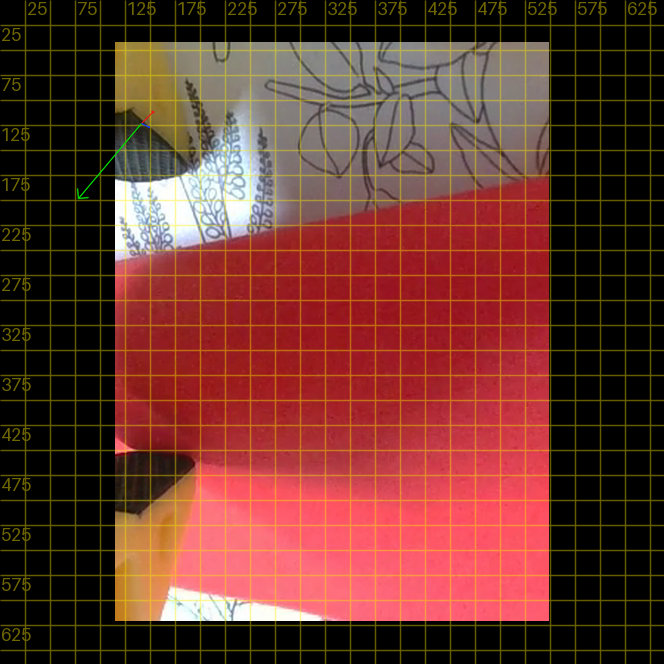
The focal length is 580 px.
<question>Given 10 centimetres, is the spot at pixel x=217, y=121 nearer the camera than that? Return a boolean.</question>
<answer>true</answer>
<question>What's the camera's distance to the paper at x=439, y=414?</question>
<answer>about 8.3 centimetres</answer>
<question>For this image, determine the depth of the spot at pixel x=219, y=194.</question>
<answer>about 9.1 centimetres</answer>
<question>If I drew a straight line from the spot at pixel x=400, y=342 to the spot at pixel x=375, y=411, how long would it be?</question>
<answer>about 1.4 centimetres</answer>
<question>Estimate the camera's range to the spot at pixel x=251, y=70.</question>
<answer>about 7.9 centimetres</answer>
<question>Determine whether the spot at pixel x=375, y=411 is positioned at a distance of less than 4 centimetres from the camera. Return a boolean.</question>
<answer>false</answer>
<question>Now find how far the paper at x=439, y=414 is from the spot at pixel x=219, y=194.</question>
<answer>about 4.8 centimetres</answer>
